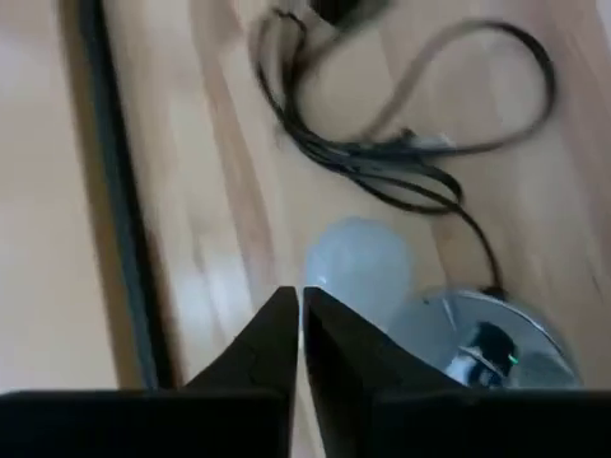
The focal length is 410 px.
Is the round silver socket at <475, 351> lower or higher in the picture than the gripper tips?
lower
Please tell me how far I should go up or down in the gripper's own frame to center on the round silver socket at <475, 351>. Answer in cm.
down by 6.8 centimetres
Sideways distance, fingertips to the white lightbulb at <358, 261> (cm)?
right by 4.7 centimetres
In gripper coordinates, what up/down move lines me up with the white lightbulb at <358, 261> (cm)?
down by 4.5 centimetres
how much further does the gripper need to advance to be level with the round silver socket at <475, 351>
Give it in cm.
~7.3 centimetres
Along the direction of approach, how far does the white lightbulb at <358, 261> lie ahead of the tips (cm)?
~13.0 centimetres
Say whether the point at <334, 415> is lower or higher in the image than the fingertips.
lower
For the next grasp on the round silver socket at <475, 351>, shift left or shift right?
right
